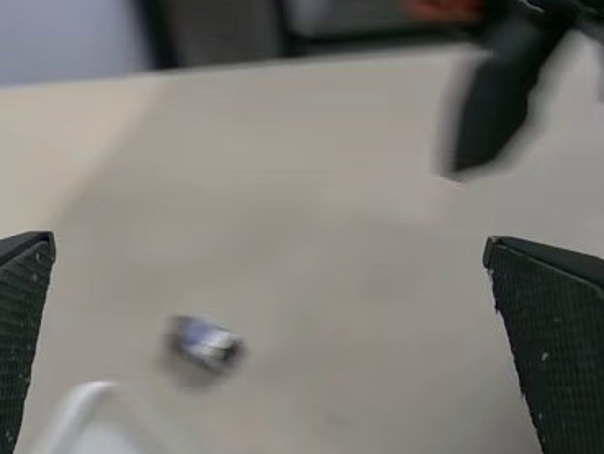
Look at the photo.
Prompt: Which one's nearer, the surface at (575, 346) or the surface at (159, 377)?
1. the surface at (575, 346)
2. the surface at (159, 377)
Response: 1

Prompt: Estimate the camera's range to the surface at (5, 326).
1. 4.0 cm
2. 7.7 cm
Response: 2

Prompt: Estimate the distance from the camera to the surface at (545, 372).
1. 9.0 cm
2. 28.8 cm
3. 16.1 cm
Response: 1

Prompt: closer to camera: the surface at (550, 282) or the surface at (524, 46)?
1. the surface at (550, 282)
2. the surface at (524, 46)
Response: 1

